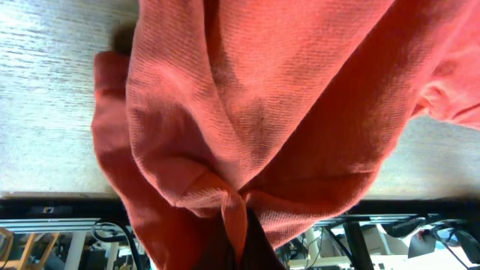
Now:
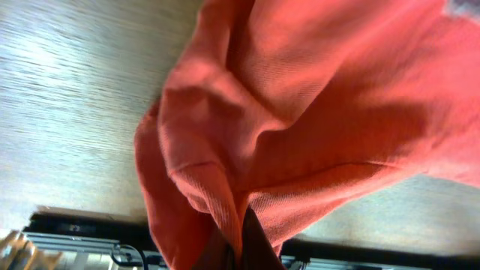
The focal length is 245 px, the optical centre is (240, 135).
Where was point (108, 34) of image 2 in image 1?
out of view
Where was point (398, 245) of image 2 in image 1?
[386, 195]
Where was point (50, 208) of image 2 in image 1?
[14, 193]
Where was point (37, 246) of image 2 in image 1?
[12, 230]
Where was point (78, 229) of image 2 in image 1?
[52, 211]
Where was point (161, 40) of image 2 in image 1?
out of view
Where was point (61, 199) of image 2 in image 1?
[22, 183]
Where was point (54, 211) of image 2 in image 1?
[19, 195]
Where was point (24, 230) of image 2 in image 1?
out of view
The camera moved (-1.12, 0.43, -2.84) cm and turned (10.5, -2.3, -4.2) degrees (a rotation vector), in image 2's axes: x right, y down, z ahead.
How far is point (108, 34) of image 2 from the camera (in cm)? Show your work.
Same point in image 1: out of view, so can't triangulate
Depth: about 12.2 cm
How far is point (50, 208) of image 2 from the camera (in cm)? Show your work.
Same point in image 1: (14, 193)
Lens distortion: small
Without the rotation = (14, 193) rotated by (-10.5, 2.3, 4.2) degrees = (15, 223)
Shift in x = 15 - 50 = -35 px
Pixels from centre = 15 - 240 = -225 px
Depth = (focal length * move right - pixels from centre * move ahead) / shift = (245 * (-1.12) - (-225) * (-2.84)) / (-35) = (-274.4 - 639) / (-35) = -913.4 / (-35) = 26.1 cm
